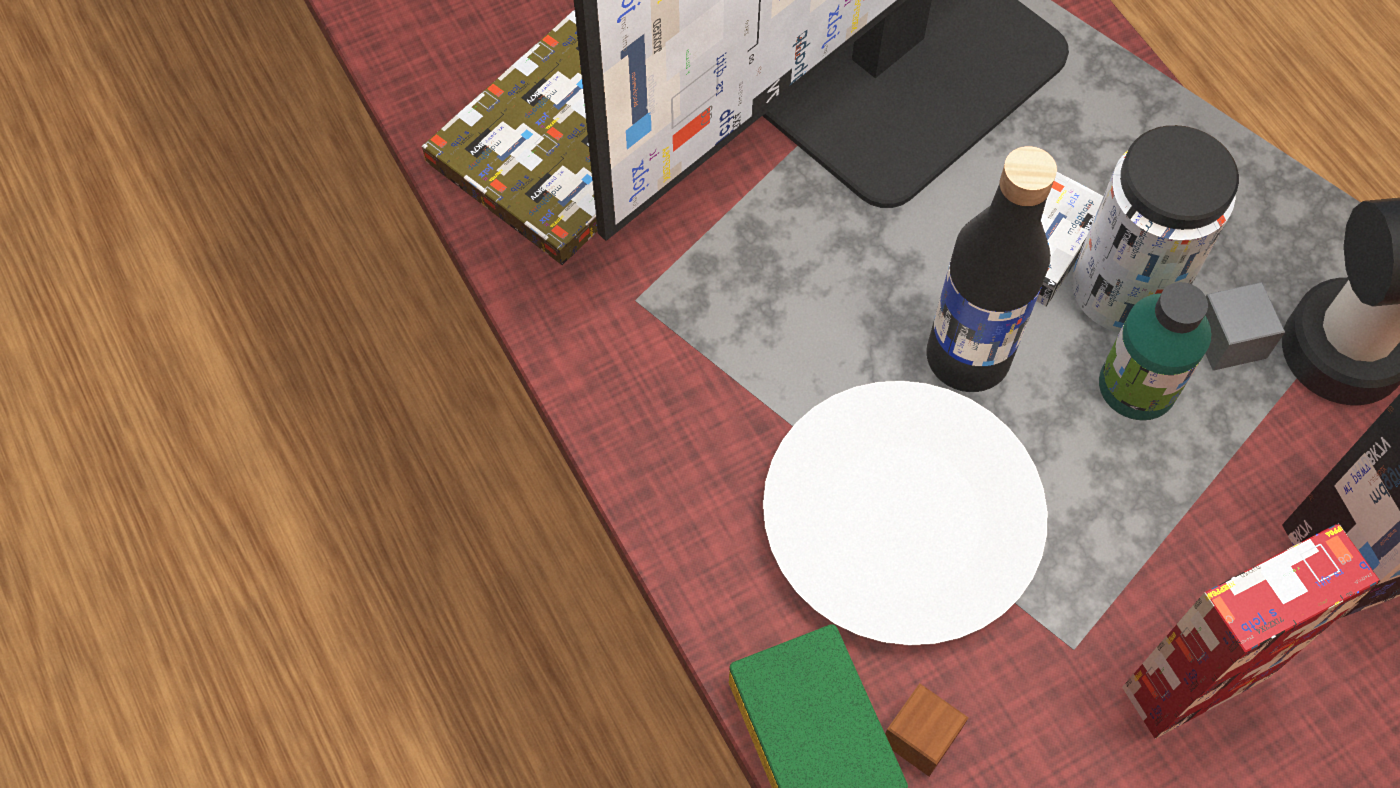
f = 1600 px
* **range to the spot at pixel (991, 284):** 0.986 m.
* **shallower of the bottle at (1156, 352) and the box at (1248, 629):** The box.
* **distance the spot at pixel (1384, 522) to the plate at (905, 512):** 0.294 m.
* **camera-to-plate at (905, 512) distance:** 1.068 m.
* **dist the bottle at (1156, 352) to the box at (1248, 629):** 0.238 m.
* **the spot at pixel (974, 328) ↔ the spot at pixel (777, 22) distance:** 0.233 m.
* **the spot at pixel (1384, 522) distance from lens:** 0.946 m.
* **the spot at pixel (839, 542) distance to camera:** 1.059 m.
